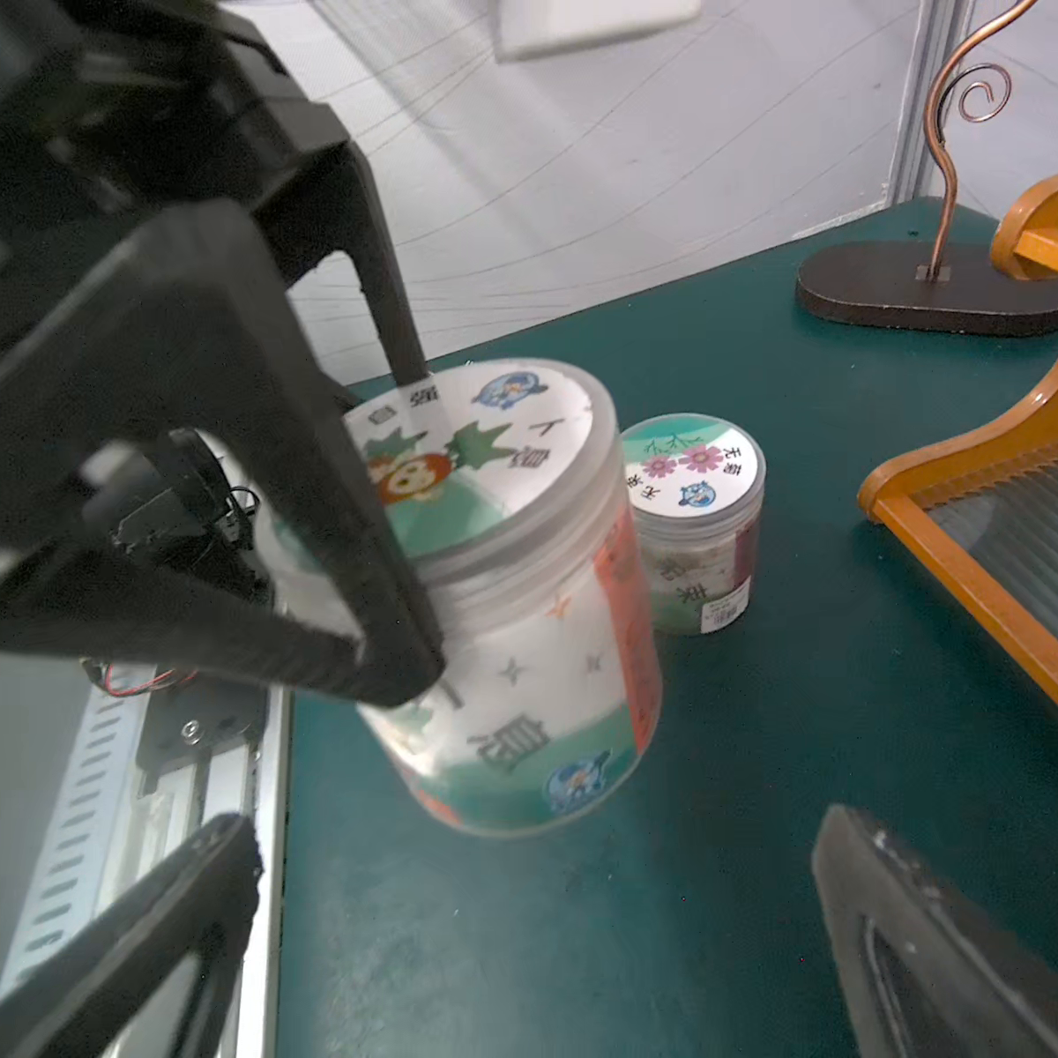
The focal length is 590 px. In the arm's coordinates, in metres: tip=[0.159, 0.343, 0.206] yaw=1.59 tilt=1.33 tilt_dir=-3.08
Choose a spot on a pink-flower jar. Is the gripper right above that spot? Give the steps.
Pink-flower jar: at (693, 520)
Going straight down, the gripper lands: below the image
Gap right in the image: about 0.063 m
Gap up in the image: about 0.180 m
Image right, in the arm's axes = (cos(yaw), sin(yaw)) = (cos(1.59), sin(1.59)) = (-0.019, 1.000)
Image up, in the arm's axes = (-sin(yaw), cos(yaw)) = (-1.000, -0.019)
Move = gap right * image right + gap up * image up = 0.063 * (-0.019, 1.000) + 0.180 * (-1.000, -0.019) = (-0.181, 0.060) m
Target = tip + move = (0.159, 0.343) + (-0.181, 0.060) = (-0.022, 0.403) m
Distance to move = sqrt((-0.181)^2 + 0.060^2) = 0.191 m
Lined up (within 0.02 m)? 0.191 >= 0.02, so no
